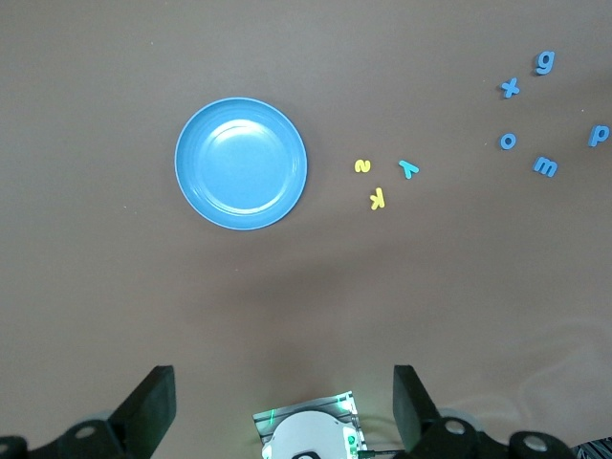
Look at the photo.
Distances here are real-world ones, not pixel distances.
Euclidean point (83, 317)–point (413, 195): 598 mm
point (444, 284) depth estimate: 659 mm
point (95, 334) z distance from camera: 640 mm
range point (444, 284) to point (546, 428): 414 mm
nearest to cam (point (546, 428)|point (24, 154)): Point (24, 154)
point (83, 317) z distance from camera: 631 mm
measured depth of point (413, 195): 613 mm
point (179, 316) z distance from camera: 642 mm
